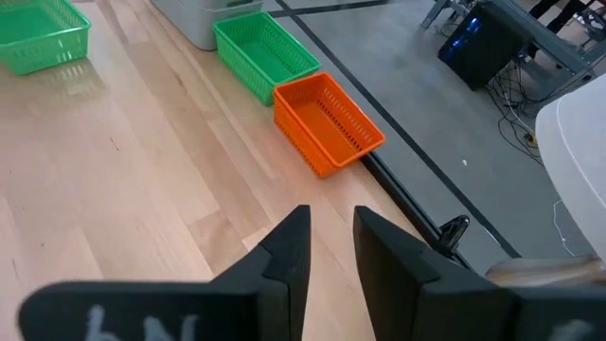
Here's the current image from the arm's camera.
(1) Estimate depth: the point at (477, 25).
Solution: 7.5 feet
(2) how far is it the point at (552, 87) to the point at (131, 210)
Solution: 10.2 feet
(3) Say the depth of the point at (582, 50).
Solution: 7.6 feet
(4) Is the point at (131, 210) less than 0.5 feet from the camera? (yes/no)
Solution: no
